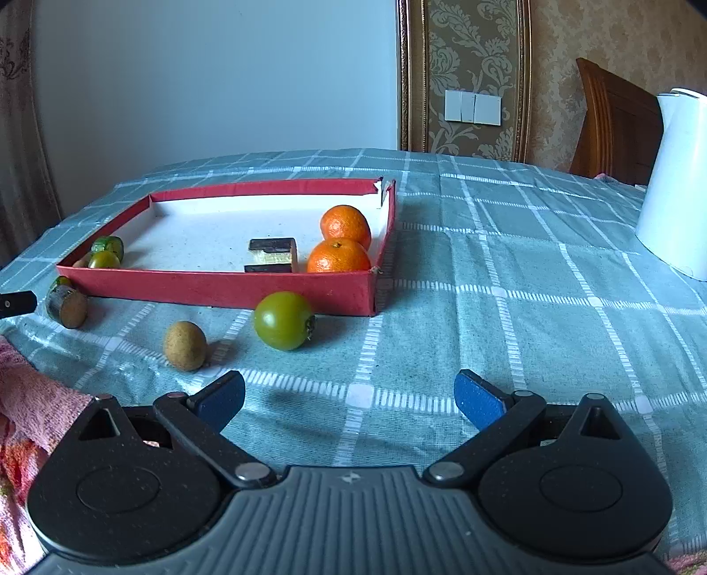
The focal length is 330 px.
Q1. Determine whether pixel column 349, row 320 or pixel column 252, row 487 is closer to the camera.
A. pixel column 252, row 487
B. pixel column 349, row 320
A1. A

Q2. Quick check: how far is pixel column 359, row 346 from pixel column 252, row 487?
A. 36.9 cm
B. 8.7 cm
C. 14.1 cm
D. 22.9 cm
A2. C

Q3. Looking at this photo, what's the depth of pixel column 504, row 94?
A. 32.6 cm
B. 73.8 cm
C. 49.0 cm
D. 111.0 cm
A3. B

